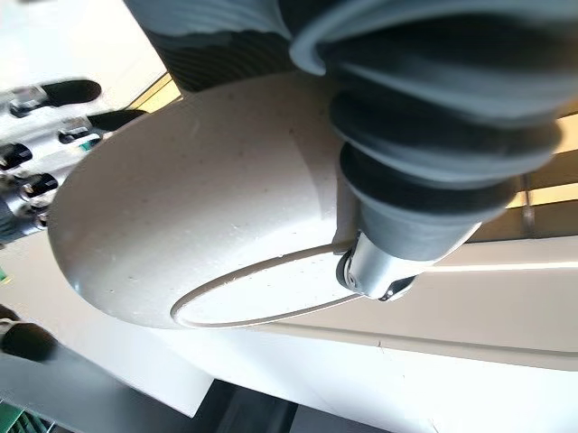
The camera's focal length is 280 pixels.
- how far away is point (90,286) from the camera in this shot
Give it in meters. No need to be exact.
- 0.12m
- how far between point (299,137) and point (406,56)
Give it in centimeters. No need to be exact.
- 5cm
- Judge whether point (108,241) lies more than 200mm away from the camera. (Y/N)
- N
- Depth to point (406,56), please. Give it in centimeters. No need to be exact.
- 4cm
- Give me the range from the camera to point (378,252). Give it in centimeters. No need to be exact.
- 9cm
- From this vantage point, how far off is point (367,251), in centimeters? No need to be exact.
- 10cm
